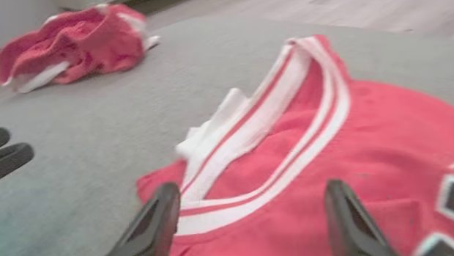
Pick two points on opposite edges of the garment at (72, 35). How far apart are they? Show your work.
Actual size ≈ 7.7 cm
Edges: (67, 12), (82, 76)
Size in the image = √((82 − 67)² + (76 − 12)²) = 66 px
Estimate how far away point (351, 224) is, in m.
0.09
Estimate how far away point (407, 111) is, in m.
0.19
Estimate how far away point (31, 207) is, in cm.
25.7
